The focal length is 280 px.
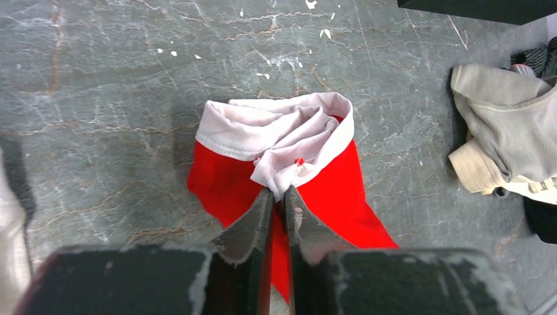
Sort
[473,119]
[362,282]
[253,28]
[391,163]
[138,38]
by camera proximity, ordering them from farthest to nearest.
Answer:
[473,119] → [391,163] → [253,28] → [138,38] → [362,282]

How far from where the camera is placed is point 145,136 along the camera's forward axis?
0.150 metres

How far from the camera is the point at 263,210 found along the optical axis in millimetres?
109

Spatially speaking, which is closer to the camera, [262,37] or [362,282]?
[362,282]

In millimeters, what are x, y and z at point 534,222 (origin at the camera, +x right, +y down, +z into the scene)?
(376, 96, 420)

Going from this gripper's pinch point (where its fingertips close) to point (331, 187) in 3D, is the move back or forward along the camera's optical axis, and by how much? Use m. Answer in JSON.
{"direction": "forward", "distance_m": 0.051}

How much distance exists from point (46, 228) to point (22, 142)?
0.127 ft

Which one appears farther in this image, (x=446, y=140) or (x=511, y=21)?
(x=511, y=21)

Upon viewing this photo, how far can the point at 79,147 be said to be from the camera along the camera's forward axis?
0.133 metres

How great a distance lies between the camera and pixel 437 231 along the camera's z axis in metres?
0.294

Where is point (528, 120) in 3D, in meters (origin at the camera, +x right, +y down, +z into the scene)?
(0.269, -0.042, 0.308)

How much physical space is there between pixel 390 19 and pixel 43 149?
0.289 m

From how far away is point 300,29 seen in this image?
0.694ft

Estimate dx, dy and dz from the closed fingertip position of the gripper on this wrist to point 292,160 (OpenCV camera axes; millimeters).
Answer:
(7, -17, 9)

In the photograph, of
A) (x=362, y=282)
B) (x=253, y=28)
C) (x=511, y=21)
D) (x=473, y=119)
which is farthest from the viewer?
(x=511, y=21)

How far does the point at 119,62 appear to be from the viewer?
0.145m

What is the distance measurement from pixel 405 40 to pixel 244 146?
0.224 meters

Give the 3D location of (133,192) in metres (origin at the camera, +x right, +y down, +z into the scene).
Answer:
(-0.077, 0.018, 0.145)

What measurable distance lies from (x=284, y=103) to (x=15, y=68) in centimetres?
13.2

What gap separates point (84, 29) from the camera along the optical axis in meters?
0.137

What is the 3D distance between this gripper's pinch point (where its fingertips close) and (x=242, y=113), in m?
0.050

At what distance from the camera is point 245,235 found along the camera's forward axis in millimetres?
85

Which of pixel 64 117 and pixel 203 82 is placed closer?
pixel 64 117

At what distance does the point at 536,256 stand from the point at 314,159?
501 mm

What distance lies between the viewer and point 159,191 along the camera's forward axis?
0.152 m

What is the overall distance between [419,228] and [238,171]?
20.6 cm

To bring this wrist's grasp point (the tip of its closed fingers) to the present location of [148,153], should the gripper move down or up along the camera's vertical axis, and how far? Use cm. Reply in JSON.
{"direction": "up", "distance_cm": 2.1}
